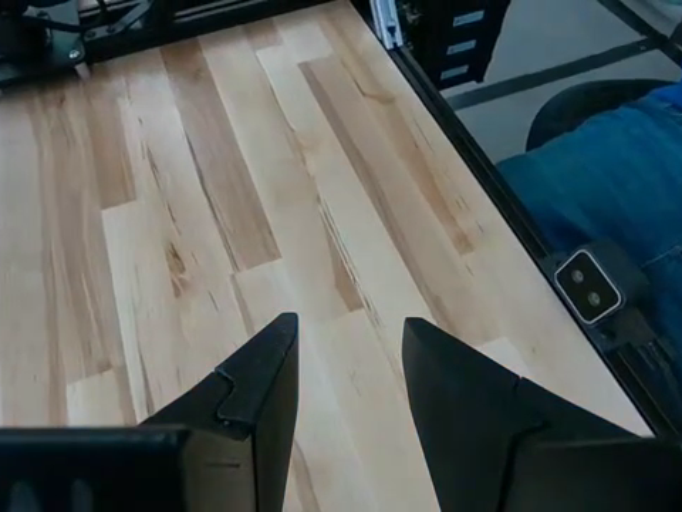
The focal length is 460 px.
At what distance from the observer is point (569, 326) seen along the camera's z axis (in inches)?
13.46

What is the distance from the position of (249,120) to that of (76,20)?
22.7cm

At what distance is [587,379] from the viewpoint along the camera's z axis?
0.323m

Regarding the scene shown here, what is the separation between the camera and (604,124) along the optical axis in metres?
0.594

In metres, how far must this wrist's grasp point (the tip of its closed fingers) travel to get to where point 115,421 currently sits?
0.268

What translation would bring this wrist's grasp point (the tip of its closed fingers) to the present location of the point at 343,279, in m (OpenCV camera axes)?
(-0.004, -0.002, 0.251)

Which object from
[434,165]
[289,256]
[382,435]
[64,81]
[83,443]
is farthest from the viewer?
[64,81]

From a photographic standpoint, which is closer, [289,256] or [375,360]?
[375,360]

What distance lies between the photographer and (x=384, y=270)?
364mm

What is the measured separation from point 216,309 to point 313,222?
10.7 centimetres

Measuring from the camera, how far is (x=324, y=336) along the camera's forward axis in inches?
13.27

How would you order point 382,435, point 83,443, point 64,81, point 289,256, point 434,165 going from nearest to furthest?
point 83,443 < point 382,435 < point 289,256 < point 434,165 < point 64,81

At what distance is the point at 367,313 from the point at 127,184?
0.246m

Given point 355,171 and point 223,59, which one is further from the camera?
point 223,59

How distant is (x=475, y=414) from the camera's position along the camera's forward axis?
0.069 m

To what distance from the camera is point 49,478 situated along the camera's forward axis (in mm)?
34

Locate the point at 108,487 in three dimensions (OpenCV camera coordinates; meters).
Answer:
(-0.018, 0.018, 0.034)

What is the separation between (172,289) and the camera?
35.5 cm

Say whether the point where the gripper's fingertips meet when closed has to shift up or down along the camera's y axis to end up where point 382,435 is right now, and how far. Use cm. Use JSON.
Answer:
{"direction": "down", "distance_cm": 9.8}

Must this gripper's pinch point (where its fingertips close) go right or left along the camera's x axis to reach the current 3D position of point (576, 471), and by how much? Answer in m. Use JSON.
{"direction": "right", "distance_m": 0.019}

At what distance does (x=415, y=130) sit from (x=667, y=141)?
0.323 m

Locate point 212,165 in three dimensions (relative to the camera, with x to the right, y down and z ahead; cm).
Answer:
(-11.8, -8.3, 41.8)

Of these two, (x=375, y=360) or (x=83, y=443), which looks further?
(x=375, y=360)

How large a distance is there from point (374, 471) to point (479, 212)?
0.222m

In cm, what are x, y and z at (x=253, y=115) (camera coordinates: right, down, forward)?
(-8.6, -13.8, 44.9)

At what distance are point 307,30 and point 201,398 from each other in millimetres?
528

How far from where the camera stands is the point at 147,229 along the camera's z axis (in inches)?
15.05
